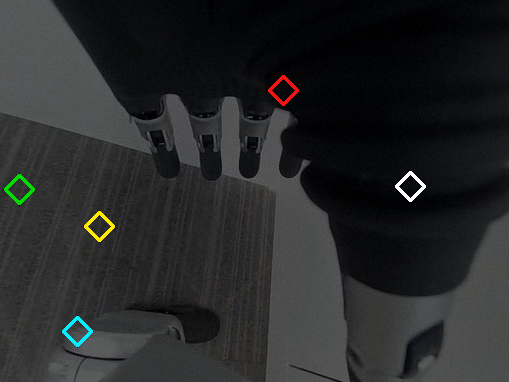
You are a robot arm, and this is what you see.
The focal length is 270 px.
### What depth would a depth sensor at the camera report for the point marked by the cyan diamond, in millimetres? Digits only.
258

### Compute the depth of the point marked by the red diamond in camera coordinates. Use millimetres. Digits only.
68

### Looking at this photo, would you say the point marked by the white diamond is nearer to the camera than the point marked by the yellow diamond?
Yes.

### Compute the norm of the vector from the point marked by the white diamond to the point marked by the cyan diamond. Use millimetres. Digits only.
314

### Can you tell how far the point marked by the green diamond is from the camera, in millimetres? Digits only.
604

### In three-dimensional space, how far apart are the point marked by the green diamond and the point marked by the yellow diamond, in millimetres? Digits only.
181

